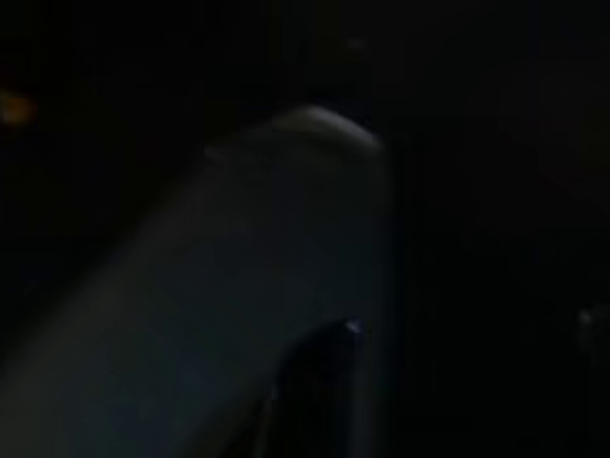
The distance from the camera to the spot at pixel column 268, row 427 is 8.5 centimeters.
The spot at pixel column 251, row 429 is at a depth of 8.6 centimeters.
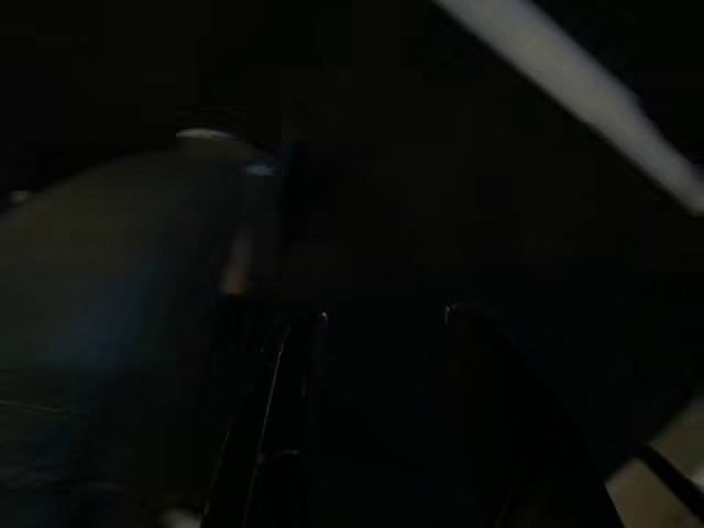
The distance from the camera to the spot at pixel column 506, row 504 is 6.9 centimeters.
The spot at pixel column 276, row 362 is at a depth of 8.4 centimeters.
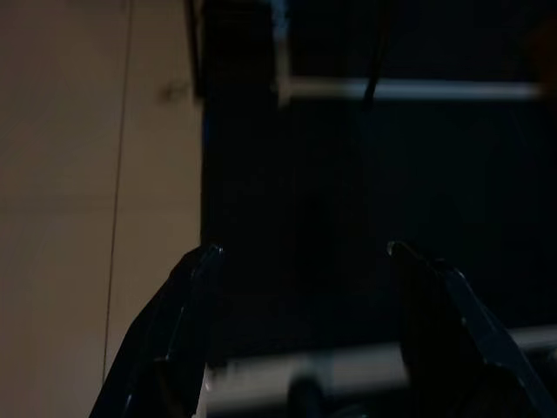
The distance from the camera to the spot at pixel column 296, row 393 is 66.7 centimeters.
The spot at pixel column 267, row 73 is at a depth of 92.6 centimeters.
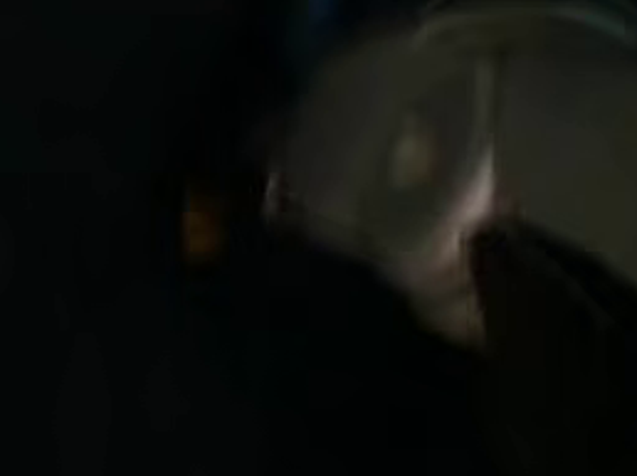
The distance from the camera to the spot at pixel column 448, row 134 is 24.3 centimeters.
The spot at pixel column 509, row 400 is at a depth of 10.1 centimeters.
